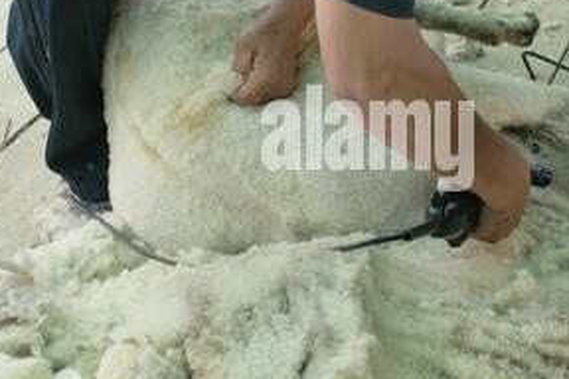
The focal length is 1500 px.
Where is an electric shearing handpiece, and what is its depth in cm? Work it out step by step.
Location: (449, 216)
Edge pixels: (336, 249), (552, 176)
Size in pixels = √((552 − 336)² + (249 − 176)²) = 228 px
True size ≈ 28.0 cm
Distance = focal length × true size ÷ size in pixels = 1500 × 28.0 ÷ 228 = 184.2 cm
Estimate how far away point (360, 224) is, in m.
2.011
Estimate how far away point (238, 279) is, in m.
1.824
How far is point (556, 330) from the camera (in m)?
1.790
